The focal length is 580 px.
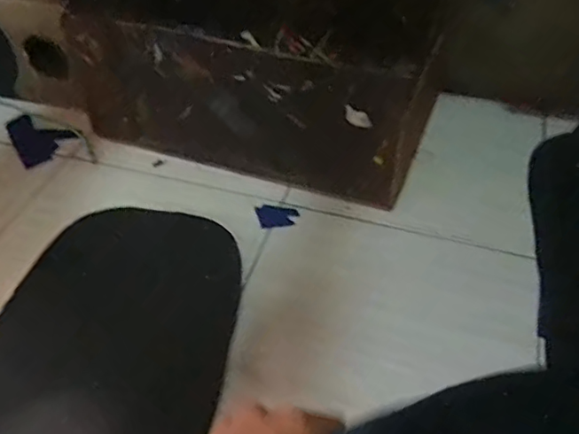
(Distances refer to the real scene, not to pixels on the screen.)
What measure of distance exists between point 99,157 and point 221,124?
0.226 meters

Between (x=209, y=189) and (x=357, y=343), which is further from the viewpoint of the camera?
(x=209, y=189)

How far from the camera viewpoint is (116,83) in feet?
3.266

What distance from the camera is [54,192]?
915 mm

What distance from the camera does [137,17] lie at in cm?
90.1

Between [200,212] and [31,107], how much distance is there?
44.9cm

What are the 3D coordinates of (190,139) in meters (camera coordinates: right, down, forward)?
(-0.172, -0.135, 0.998)

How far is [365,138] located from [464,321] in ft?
0.957

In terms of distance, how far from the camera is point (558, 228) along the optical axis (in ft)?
2.282

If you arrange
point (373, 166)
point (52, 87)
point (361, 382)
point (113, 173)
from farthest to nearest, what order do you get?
1. point (52, 87)
2. point (113, 173)
3. point (373, 166)
4. point (361, 382)

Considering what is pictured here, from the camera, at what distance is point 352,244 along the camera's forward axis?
0.889 meters

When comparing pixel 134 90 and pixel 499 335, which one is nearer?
pixel 499 335

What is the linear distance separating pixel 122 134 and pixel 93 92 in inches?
3.53

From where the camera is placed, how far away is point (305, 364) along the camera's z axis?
0.753 metres

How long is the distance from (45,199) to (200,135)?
271 millimetres

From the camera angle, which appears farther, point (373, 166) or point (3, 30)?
point (3, 30)

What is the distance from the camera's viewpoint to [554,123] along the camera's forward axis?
1037mm

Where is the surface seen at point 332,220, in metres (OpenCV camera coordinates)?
(0.067, 0.005, 0.911)

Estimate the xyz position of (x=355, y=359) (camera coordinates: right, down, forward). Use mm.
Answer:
(87, 189, 770)

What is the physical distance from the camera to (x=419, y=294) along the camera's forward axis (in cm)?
83.6

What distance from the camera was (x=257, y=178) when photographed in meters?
0.949

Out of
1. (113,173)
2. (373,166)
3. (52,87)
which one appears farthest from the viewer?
(52,87)

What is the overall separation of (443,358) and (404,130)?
320 millimetres
